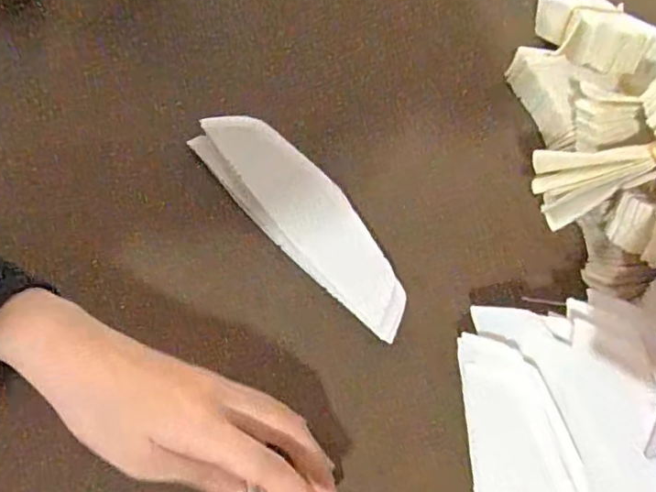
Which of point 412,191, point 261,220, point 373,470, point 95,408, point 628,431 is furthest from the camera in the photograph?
point 412,191

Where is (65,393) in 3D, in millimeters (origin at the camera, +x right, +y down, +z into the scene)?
(-129, 73, 277)

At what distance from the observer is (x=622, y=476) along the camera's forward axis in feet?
1.00

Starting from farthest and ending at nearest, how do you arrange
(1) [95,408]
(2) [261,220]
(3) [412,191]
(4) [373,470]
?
(3) [412,191], (2) [261,220], (4) [373,470], (1) [95,408]

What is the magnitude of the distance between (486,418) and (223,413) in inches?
6.18

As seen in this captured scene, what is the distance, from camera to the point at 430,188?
1.512 feet

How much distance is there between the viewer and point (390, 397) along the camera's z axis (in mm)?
360

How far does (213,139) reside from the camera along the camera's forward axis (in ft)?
1.40

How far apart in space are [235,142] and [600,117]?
25.6 centimetres

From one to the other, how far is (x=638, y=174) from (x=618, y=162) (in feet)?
0.04

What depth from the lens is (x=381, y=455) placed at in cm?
34.7

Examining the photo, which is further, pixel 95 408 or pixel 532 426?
pixel 532 426

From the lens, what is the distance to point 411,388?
361 millimetres

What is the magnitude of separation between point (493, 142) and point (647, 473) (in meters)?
0.27

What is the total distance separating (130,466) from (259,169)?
0.22 meters

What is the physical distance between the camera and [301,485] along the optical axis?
285 millimetres

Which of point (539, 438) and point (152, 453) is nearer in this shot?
point (152, 453)

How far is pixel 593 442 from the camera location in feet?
1.04

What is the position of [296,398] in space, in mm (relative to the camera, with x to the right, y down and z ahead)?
(-20, 96, 361)

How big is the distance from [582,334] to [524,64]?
23.6 cm

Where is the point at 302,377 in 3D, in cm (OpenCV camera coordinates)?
(-1.6, 8.4, 36.4)

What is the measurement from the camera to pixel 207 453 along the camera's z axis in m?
0.28
